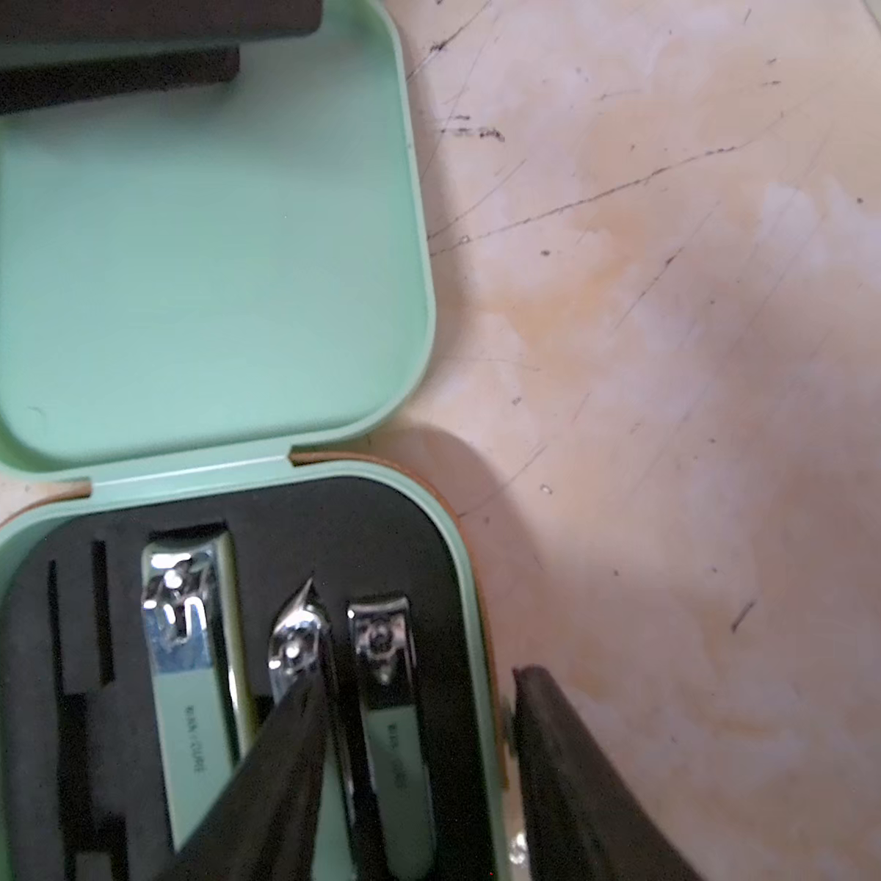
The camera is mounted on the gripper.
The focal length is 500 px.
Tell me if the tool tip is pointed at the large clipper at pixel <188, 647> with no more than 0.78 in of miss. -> No.
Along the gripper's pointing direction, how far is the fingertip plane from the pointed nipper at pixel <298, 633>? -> 0.5 in.
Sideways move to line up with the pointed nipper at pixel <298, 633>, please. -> Left: 1.0 in.
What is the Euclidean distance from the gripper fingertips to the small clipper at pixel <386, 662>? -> 0.4 in.
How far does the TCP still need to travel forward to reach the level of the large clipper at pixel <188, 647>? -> 0.4 in.
